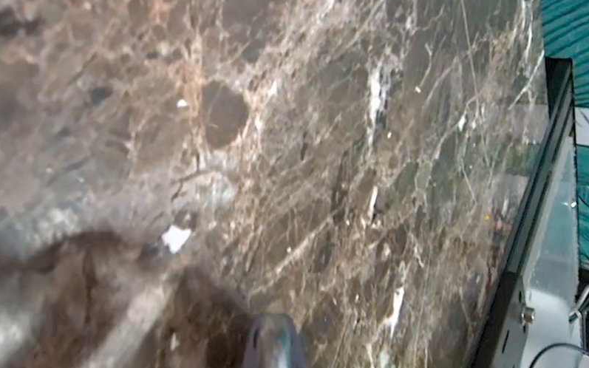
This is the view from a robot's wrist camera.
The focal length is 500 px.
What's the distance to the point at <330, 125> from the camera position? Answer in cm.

About 16.4 centimeters

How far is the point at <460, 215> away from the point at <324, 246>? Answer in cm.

About 13.1 centimeters

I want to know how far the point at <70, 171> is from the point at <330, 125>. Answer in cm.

About 9.0 centimeters

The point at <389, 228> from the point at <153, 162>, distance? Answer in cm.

About 12.4 centimeters

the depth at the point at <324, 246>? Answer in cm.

About 17.2 centimeters

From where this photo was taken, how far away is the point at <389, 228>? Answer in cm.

About 21.0 centimeters

